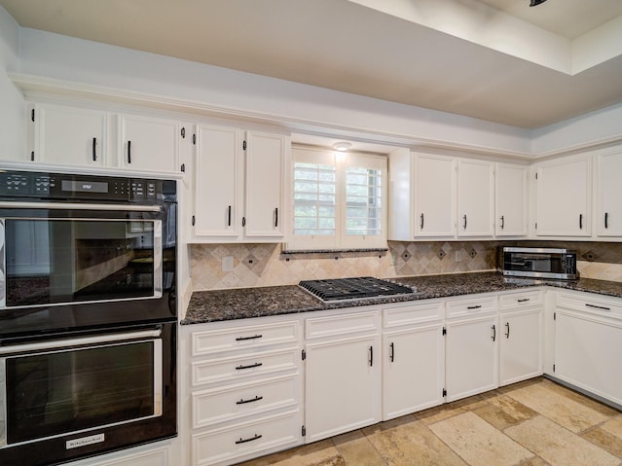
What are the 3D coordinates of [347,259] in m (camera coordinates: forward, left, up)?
(2.72, -0.36, -0.25)

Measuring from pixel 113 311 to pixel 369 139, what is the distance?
2208mm

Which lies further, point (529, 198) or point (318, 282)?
point (529, 198)

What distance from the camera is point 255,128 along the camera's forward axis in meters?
2.05

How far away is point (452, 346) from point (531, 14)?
2.42 metres

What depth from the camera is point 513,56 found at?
6.19 ft

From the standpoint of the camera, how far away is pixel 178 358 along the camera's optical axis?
1518 mm

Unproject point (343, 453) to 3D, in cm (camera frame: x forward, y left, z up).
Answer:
(181, -21, -142)

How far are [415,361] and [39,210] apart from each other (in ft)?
7.98

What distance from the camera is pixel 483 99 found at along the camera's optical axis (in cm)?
252

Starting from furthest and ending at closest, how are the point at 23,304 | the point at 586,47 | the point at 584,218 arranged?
the point at 584,218
the point at 586,47
the point at 23,304

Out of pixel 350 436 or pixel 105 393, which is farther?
pixel 350 436

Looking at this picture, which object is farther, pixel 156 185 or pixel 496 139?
pixel 496 139

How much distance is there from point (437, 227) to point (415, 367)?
4.22 feet

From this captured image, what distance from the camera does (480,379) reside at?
2.38m

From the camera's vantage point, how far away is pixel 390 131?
2.55m

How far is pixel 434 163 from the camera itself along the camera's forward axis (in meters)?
2.68

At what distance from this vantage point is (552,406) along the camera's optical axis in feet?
7.51

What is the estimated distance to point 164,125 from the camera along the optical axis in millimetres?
1843

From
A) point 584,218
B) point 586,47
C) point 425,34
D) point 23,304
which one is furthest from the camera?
point 584,218

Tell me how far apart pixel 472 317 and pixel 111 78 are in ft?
10.5

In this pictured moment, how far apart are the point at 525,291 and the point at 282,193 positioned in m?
2.39

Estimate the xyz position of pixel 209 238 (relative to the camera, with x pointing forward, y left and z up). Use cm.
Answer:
(195, 70, -4)
